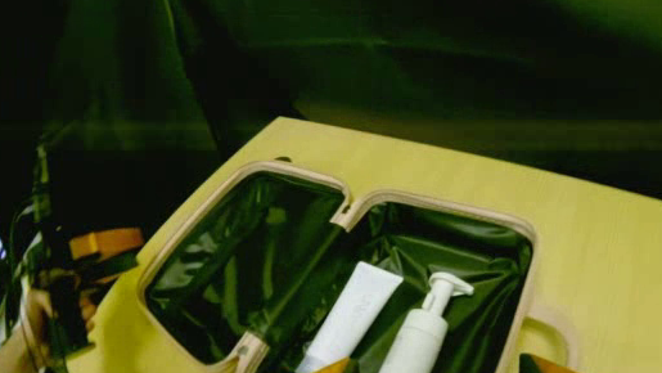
Operator: Which of the spot at pixel 617,286 and the spot at pixel 557,209 is the camera farther from?
Robot: The spot at pixel 557,209.
Operator: depth of the spot at pixel 414,53
Round it.
Robot: Around 23 inches.
Operator: Which is closer: the spot at pixel 591,304, the spot at pixel 66,143?
Robot: The spot at pixel 591,304.
Operator: Which is nearer in depth, the spot at pixel 67,129 or the spot at pixel 545,193?
Robot: The spot at pixel 545,193.
Operator: How far apart, point to point, are the spot at pixel 67,129 and the spot at pixel 557,209? Round it.
Robot: Around 35 inches.
